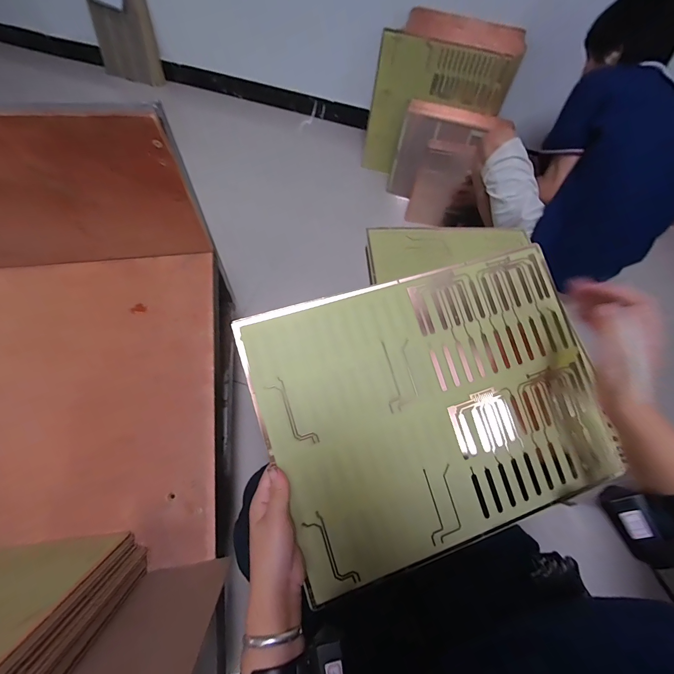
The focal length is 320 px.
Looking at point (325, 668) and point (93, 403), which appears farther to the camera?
point (93, 403)

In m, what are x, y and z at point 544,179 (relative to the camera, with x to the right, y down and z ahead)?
(0.606, -0.460, 0.935)

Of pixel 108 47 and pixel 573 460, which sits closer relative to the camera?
pixel 573 460

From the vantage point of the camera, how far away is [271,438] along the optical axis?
0.36 meters

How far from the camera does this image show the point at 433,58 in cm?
113.7

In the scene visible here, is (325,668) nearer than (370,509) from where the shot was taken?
Yes

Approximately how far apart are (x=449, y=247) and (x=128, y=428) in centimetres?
68.1

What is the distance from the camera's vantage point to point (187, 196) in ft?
1.80

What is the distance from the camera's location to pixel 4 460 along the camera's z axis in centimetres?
53.1

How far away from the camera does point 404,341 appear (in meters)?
0.40

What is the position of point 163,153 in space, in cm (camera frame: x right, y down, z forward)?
(-26.1, -27.6, 48.2)

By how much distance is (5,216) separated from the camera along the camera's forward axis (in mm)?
549

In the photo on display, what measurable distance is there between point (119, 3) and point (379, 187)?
1.47 metres

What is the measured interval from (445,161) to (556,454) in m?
1.08

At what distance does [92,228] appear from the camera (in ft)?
1.93

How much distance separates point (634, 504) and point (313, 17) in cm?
205.1

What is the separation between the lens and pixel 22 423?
54.8cm

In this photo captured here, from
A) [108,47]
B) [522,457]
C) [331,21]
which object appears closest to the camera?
[522,457]

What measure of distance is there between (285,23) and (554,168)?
146.0 cm

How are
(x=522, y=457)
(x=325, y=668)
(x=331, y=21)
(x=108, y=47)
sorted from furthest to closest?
(x=108, y=47)
(x=331, y=21)
(x=522, y=457)
(x=325, y=668)

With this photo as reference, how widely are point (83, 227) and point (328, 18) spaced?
158.9 centimetres

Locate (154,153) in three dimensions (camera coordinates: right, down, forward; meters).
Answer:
(-0.273, -0.274, 0.479)

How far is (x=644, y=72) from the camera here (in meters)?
0.77
